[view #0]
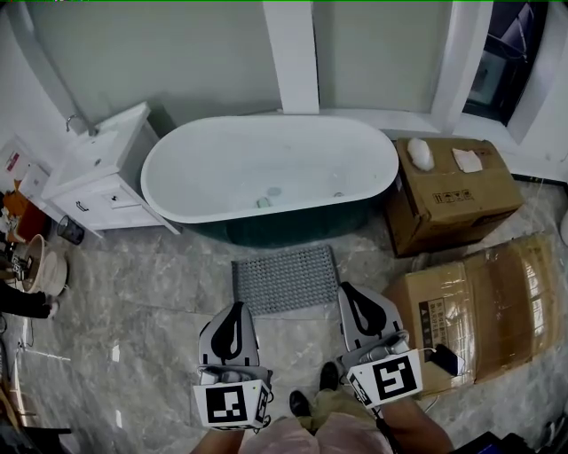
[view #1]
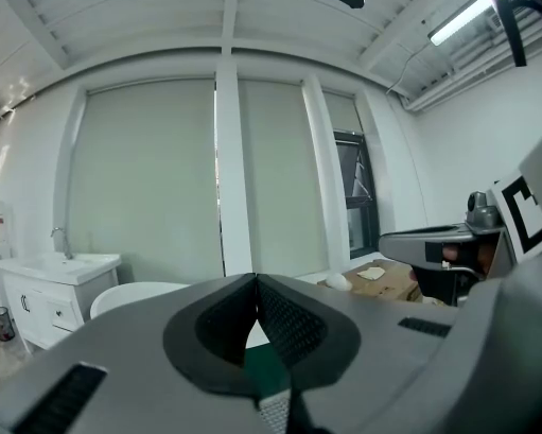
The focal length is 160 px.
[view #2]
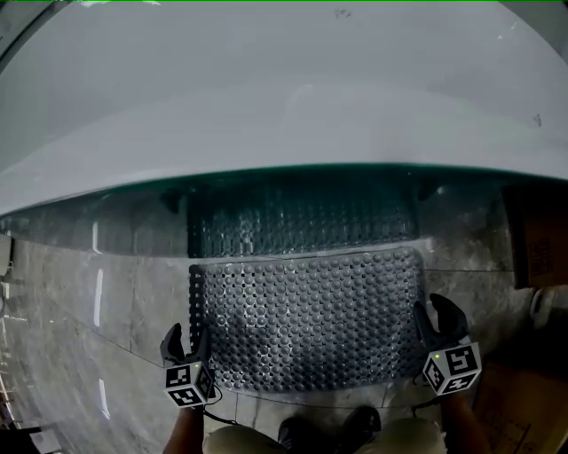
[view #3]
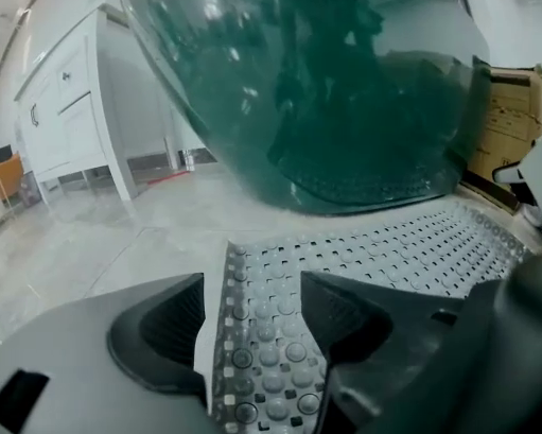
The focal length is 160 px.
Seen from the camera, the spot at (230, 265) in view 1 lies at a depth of 3.9 ft.
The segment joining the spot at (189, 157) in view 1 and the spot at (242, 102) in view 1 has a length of 2.6 ft.
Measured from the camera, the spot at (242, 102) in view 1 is 4.5 ft away.
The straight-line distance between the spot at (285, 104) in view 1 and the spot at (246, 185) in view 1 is 3.4 ft.
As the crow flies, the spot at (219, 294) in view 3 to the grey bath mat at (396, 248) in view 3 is 1.0 ft.
